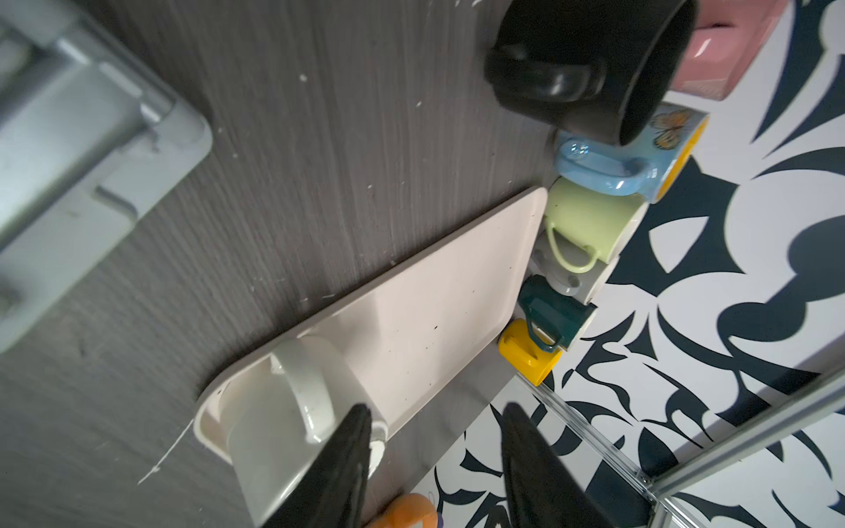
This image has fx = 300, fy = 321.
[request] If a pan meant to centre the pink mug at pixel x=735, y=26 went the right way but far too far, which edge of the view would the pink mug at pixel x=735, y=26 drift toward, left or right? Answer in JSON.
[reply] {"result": "left"}
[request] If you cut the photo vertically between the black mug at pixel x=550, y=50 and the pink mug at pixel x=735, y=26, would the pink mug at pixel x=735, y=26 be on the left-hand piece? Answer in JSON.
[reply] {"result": "no"}
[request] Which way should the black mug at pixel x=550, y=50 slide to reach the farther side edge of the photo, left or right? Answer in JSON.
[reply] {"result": "left"}
